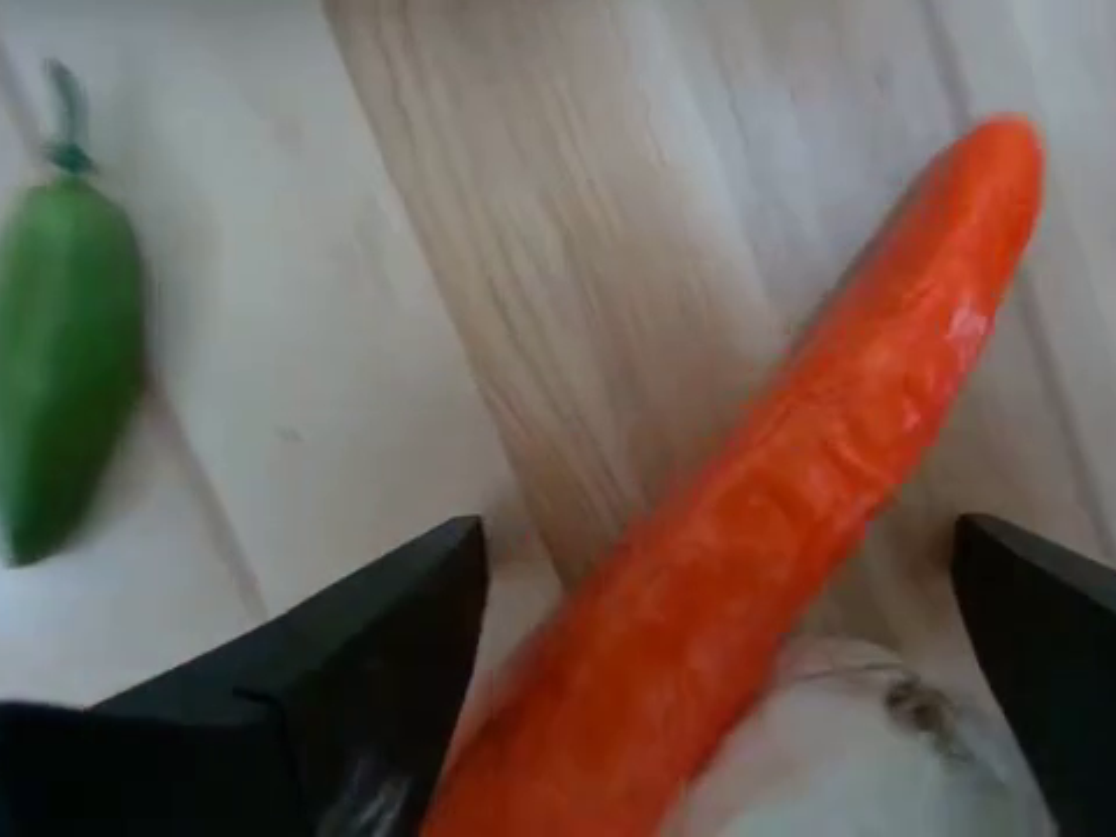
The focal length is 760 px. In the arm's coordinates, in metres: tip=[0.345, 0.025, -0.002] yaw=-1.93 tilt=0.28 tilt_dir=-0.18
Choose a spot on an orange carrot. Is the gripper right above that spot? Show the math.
Orange carrot: pixel (638, 675)
Where the gripper would land: (722, 549)
Error right in the image ≈ -0.010 m
Error up in the image ≈ -0.007 m
Image right, in the arm's axes = (cos(yaw), sin(yaw)) = (cos(-1.93), sin(-1.93)) = (-0.352, -0.936)
Image up, in the arm's axes = (-sin(yaw), cos(yaw)) = (0.936, -0.352)
Move = error right * image right + error up * image up = -0.010 * (-0.352, -0.936) + (-0.007) * (0.936, -0.352) = (-0.003, 0.012) m
Target = tip + move = (0.345, 0.025) + (-0.003, 0.012) = (0.342, 0.037) m
Distance to move = sqrt((-0.003)^2 + 0.012^2) = 0.012 m
Lined up (within 0.02 m)? 0.012 < 0.02, so yes
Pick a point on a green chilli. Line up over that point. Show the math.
Green chilli: pixel (66, 289)
Where the gripper would land: (722, 549)
Error right in the image ≈ -0.088 m
Error up in the image ≈ 0.036 m
Image right, in the arm's axes = (cos(yaw), sin(yaw)) = (cos(-1.93), sin(-1.93)) = (-0.352, -0.936)
Image up, in the arm's axes = (-sin(yaw), cos(yaw)) = (0.936, -0.352)
Move = error right * image right + error up * image up = -0.088 * (-0.352, -0.936) + 0.036 * (0.936, -0.352) = (0.065, 0.070) m
Target = tip + move = (0.345, 0.025) + (0.065, 0.070) = (0.410, 0.095) m
Distance to move = sqrt(0.065^2 + 0.070^2) = 0.096 m
Lined up before the move (within 0.02 m)? 0.096 >= 0.02, so no
